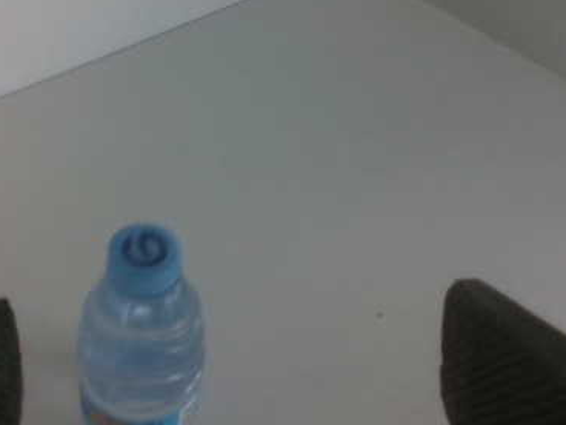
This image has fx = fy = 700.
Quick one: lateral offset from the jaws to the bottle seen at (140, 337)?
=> 36 millimeters left or so.
